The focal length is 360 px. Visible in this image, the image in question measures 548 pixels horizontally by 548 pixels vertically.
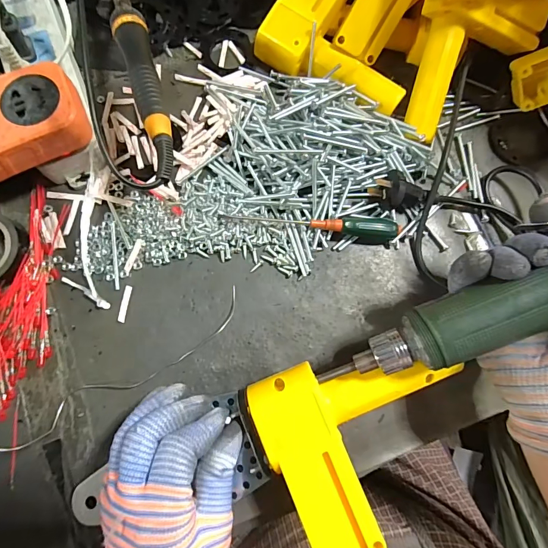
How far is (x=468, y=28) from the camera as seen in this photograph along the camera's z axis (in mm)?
305

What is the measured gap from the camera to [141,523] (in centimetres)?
18.9

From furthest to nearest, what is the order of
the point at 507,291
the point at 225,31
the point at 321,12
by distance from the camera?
the point at 225,31 → the point at 321,12 → the point at 507,291

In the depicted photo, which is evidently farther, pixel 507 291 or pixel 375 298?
pixel 375 298

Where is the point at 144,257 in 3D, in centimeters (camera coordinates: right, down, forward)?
(-10.8, -1.4, 29.7)

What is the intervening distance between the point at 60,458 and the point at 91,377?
0.197 ft

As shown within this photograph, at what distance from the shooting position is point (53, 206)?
0.301m

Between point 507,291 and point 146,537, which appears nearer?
point 146,537

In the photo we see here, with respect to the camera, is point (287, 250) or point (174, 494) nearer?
point (174, 494)

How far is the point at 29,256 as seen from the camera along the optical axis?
0.946ft

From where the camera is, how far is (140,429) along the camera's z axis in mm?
211

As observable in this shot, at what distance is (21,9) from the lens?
31.2 cm

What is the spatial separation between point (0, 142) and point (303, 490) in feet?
1.014

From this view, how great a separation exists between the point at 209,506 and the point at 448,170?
1.076ft

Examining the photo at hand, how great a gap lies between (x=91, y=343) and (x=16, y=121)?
17.2cm

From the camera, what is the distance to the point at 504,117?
0.348 metres

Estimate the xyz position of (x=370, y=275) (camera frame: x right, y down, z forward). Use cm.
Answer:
(8.2, 0.1, 31.2)

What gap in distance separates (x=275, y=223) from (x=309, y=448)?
0.172m

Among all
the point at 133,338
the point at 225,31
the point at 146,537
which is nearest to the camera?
the point at 146,537

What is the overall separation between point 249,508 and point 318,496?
6.8 cm

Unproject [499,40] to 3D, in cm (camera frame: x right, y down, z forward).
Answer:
(19.9, -20.7, 31.7)

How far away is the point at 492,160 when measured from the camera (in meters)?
0.344

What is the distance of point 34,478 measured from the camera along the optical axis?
26.4 cm
